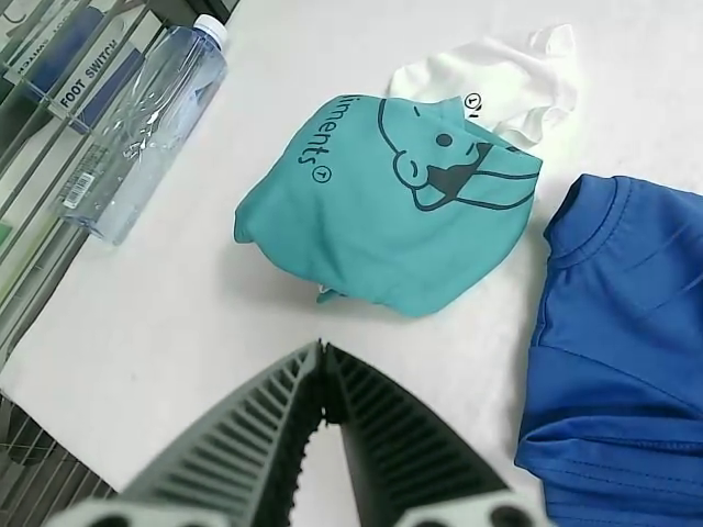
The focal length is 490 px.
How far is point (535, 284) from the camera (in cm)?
29.9
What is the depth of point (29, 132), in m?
0.530
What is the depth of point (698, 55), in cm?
32.1
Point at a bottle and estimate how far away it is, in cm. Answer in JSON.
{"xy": [111, 186], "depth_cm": 43.8}
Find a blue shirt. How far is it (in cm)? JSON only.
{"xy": [611, 433], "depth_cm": 24.5}
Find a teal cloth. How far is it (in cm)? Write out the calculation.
Location: (391, 202)
Edge pixels: (319, 300), (463, 112)
Size in pixels = sqrt((463 - 319)**2 + (300 - 112)**2) = 237 px
Real size ~ 15.9 cm
Distance from the camera = focal length * real size / size in pixels = 490 * 15.9 / 237 = 32.9 cm
